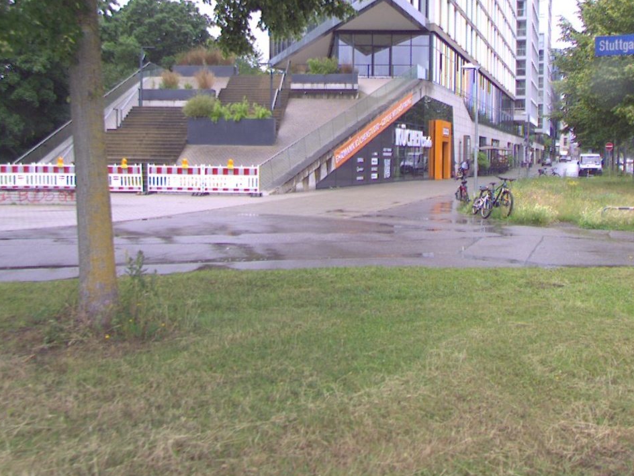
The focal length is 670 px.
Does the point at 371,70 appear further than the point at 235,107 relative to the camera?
Yes

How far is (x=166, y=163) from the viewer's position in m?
27.0

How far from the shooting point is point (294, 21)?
9.09 m

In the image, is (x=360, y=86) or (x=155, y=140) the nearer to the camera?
(x=155, y=140)

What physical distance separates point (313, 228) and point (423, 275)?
5.44m

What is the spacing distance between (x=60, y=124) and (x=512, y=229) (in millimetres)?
45119

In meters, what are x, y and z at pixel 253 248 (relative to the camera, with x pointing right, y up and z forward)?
(-1.07, -0.16, 11.31)

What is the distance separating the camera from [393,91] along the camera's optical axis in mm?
39027

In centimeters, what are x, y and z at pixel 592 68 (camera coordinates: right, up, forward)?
(1115, 655, 2641)

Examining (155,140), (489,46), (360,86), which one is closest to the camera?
(155,140)

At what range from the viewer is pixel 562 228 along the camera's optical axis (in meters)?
15.4

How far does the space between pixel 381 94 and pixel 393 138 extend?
281 centimetres

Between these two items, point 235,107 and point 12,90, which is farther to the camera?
point 12,90

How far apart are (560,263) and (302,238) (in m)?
4.66

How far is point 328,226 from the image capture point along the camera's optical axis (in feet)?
47.2

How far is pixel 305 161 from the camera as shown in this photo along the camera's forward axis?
28054 millimetres

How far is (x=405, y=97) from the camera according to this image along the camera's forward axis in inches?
1529

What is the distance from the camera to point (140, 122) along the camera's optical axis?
3282cm

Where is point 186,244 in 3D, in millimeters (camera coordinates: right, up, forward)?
(-2279, -98, 11678)

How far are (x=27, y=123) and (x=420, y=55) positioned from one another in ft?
96.8

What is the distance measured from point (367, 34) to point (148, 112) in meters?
19.6

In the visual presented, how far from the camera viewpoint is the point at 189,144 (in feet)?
98.5

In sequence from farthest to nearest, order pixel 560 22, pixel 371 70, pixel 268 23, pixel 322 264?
pixel 371 70
pixel 560 22
pixel 322 264
pixel 268 23
